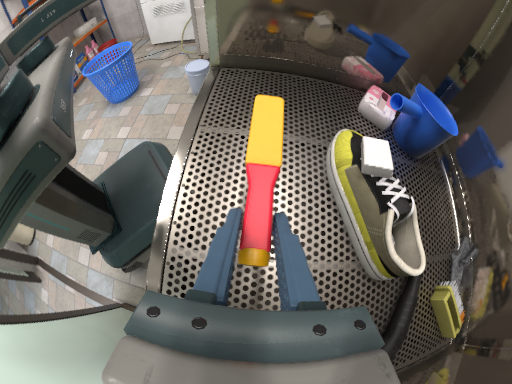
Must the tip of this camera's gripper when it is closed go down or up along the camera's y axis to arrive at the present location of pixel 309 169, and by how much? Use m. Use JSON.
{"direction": "up", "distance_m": 0.062}

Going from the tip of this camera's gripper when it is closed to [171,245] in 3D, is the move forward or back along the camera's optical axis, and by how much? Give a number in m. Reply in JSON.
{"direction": "forward", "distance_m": 0.092}

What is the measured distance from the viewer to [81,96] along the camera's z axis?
4.363ft

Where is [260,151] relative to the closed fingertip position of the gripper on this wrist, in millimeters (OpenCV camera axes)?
(3, -59, 1)

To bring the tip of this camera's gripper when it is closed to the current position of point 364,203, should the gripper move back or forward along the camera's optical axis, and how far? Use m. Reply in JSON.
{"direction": "forward", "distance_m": 0.068}

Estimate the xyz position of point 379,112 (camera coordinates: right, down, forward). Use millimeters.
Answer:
(273, -176, 341)

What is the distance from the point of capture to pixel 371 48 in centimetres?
30.2

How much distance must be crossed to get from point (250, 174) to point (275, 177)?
0.021 meters

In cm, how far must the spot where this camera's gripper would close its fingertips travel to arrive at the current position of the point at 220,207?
13.0

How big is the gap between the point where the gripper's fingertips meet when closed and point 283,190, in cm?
28.9

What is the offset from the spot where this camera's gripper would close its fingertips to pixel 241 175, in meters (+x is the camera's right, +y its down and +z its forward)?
(-0.024, -0.050, 0.140)

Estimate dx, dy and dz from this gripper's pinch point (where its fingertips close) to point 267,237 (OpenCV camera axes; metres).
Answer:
(0.007, 0.010, -0.027)

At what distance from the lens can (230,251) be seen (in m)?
0.103

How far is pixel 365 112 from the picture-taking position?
0.366 meters

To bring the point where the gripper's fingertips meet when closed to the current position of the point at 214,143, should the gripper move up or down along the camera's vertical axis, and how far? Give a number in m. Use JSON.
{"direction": "up", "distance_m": 0.109}

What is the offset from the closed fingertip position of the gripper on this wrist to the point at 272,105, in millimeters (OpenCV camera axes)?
(16, -114, 22)

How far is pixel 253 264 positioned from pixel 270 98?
0.545ft

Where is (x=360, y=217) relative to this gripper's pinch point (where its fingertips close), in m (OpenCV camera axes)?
(0.146, 0.013, 0.077)

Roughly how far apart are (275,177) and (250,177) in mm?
20

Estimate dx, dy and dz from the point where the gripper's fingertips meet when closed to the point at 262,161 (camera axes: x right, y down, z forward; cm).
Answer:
(0.4, -5.0, -0.2)
